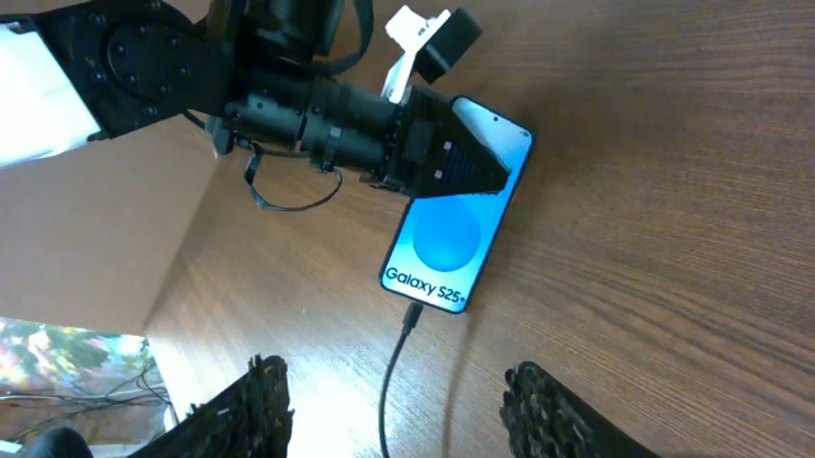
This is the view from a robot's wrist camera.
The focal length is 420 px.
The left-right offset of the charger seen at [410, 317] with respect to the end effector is 4mm right.
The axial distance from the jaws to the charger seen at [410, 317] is 228mm.
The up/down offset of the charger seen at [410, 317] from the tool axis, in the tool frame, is 152mm down.
